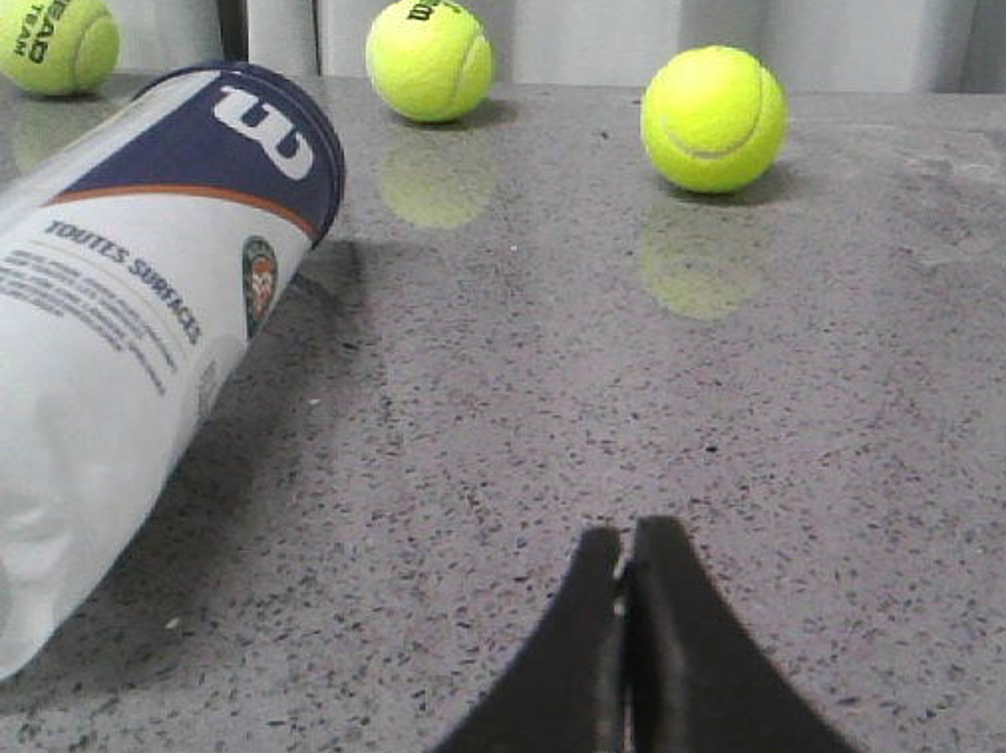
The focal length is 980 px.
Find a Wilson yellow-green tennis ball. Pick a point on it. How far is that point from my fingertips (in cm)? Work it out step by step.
Where the fingertips would meet: pixel (655, 597), depth ≈ 11.7 cm
Wilson yellow-green tennis ball: pixel (712, 108), depth ≈ 42.4 cm
Forward = object depth - fingertip depth = 42.4 - 11.7 = 30.7 cm
Right of the fingertips ≈ 3.3 cm
Down from the fingertips ≈ -12.7 cm
Straight-line distance = √(forward² + right² + down²) = √(30.7² + 3.3² + (-12.7)²) = 33.4 cm
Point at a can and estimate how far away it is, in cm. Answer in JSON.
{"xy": [156, 241], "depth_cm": 23.8}
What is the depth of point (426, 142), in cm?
51.3
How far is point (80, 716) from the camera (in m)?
0.19
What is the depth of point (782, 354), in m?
0.32
